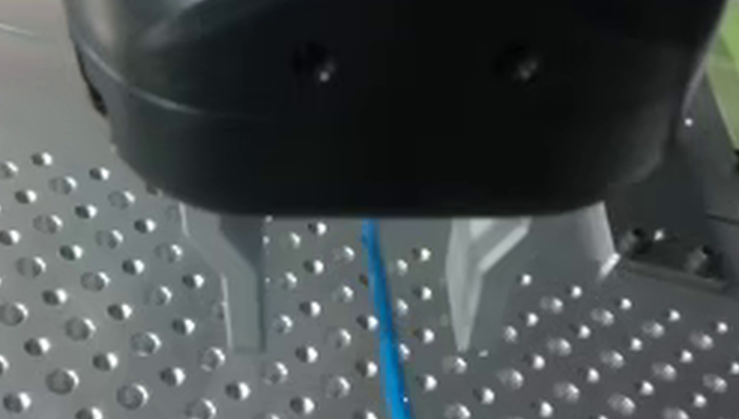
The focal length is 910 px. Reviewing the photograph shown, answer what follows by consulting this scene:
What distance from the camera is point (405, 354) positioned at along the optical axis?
30.0cm

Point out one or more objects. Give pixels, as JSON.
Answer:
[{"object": "blue cable", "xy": [393, 390]}]

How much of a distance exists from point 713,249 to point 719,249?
0.015 metres

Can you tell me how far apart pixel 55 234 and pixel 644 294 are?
221 mm

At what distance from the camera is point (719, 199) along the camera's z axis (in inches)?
16.83

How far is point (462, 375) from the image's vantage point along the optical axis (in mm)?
299

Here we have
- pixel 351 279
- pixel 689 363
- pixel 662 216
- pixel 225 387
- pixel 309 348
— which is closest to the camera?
pixel 225 387

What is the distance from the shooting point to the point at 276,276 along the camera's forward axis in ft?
1.004

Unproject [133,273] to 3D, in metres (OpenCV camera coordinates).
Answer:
(-0.076, 0.020, 0.287)

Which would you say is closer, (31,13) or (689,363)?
(689,363)

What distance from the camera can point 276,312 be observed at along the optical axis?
0.293 m

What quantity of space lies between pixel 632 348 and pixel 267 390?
142 millimetres

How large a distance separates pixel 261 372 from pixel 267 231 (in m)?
0.061

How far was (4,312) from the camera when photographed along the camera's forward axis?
0.263 m

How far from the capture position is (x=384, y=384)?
0.934ft

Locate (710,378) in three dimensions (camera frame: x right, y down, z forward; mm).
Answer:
(123, 62, 338)

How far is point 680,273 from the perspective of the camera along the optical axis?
1.215 ft

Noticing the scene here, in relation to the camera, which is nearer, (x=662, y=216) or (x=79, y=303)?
(x=79, y=303)
